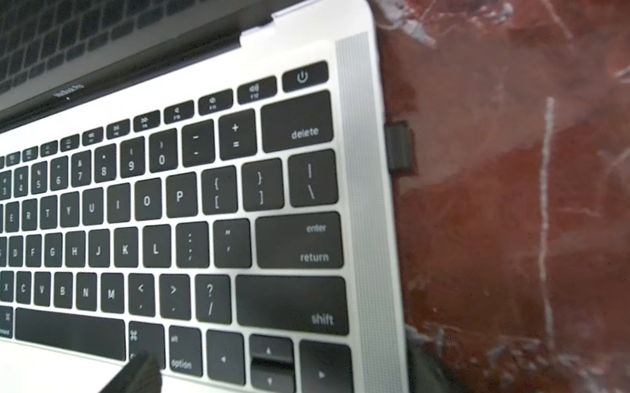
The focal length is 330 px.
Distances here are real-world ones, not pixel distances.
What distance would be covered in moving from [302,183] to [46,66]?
140 mm

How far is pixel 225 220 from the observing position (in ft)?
0.40

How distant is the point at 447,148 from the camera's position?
0.10m

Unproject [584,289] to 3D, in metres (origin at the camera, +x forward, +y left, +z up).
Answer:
(0.091, -0.066, -0.021)

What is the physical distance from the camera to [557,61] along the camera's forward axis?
9.4cm

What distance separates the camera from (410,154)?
100 millimetres

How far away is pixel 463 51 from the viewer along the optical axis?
0.335 feet

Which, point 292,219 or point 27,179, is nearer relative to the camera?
point 292,219

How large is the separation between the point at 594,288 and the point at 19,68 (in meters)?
0.24

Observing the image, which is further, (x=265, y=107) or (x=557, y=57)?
(x=265, y=107)

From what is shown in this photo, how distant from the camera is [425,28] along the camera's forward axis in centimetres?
10.6

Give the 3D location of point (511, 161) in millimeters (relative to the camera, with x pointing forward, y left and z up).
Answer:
(97, -53, 9)

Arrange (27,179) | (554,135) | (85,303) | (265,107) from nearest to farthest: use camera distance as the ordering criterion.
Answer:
(554,135), (265,107), (85,303), (27,179)

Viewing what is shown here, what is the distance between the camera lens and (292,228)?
0.11 meters

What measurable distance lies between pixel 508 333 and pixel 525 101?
0.06 m

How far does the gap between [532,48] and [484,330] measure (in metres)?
0.07

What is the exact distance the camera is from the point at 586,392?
0.296 feet

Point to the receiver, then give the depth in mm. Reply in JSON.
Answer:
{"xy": [399, 147], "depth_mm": 100}
